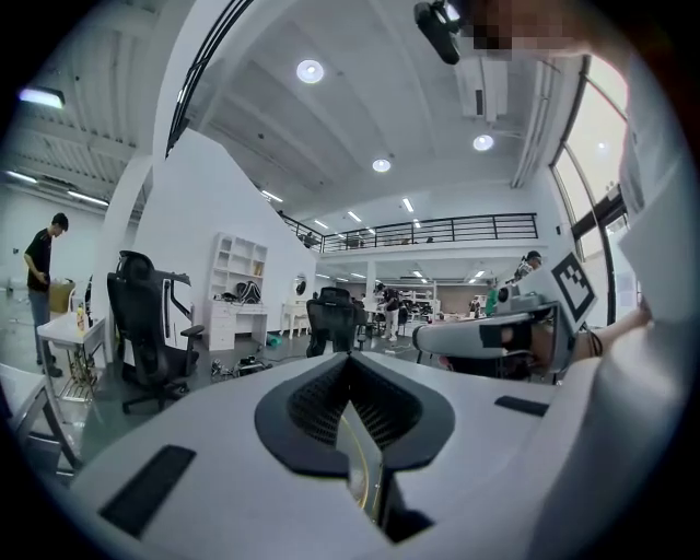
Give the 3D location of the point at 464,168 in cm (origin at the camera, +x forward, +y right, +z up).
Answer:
(416.1, 378.6, 343.1)

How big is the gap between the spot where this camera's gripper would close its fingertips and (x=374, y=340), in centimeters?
412.7

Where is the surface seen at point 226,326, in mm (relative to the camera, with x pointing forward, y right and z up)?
(2081, -1820, -792)

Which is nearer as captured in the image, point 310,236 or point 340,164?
point 340,164

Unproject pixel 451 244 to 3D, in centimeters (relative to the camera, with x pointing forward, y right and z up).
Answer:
(415.3, 289.7, 83.1)

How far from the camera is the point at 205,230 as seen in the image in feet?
7.11

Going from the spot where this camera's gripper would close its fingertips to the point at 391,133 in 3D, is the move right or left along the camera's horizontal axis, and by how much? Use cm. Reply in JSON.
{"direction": "right", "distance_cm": 130.4}

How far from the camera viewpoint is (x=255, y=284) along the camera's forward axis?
263.1 cm

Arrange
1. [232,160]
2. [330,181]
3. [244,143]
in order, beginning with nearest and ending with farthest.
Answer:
1. [232,160]
2. [244,143]
3. [330,181]

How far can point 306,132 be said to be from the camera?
13.760 feet

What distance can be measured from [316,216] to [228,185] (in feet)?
17.13

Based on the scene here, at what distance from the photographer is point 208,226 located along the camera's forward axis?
2.21m

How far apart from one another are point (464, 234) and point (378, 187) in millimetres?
3465

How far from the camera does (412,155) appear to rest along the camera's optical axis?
4.70 meters

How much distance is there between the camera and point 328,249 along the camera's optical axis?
7233 millimetres

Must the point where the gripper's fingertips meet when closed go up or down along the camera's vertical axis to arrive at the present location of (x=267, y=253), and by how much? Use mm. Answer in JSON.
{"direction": "up", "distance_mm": 482}

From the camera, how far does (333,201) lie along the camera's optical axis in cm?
687.9

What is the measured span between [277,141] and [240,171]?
10.001 feet

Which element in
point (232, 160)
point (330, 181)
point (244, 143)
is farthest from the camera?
point (330, 181)

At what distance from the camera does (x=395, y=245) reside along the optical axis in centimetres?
503.6

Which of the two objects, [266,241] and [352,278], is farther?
[352,278]

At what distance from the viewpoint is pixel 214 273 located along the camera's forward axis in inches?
89.16

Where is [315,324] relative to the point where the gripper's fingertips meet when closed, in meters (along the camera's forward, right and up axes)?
(1.388, -0.317, -0.424)

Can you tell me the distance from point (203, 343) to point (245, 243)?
1.88m

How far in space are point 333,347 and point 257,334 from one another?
7.035 feet

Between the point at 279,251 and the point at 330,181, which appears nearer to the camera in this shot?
the point at 279,251

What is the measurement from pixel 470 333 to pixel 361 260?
222.75 inches
